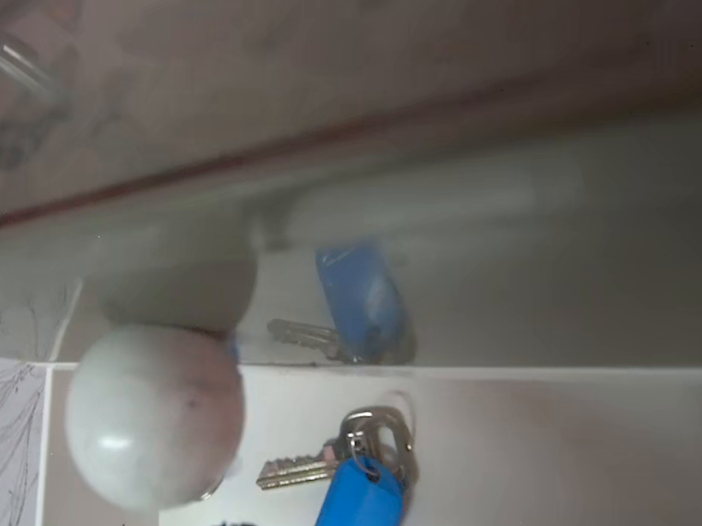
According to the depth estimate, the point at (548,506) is 148 mm from the camera.
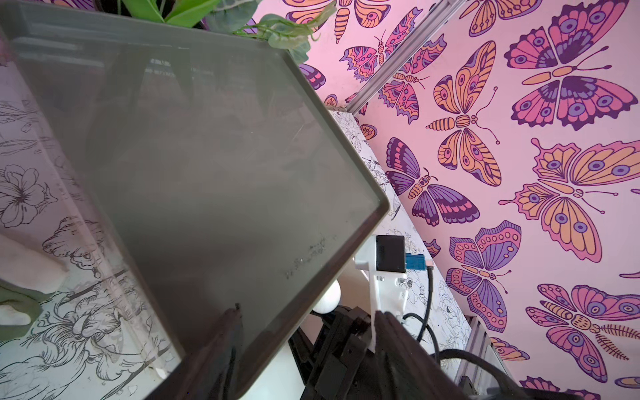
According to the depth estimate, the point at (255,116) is 165 mm from the camera.
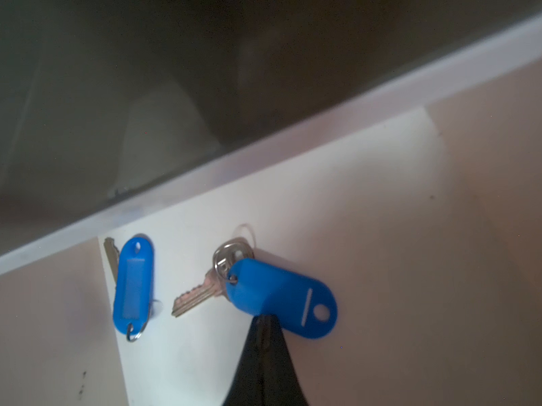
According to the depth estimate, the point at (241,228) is 112 mm from the camera.
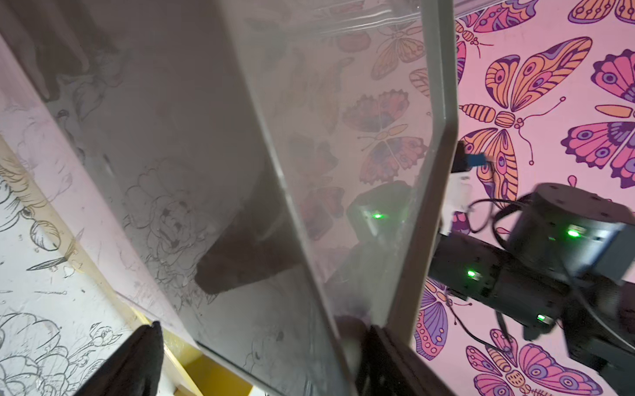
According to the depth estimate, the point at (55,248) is 176 mm from the camera.
